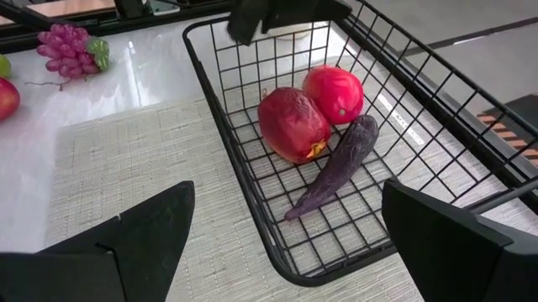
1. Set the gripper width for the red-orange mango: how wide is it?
About 3 inches across.
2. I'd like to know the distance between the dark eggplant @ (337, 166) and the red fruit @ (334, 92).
Around 3 inches.
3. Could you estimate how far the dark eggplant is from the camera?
Depth: 12 inches.
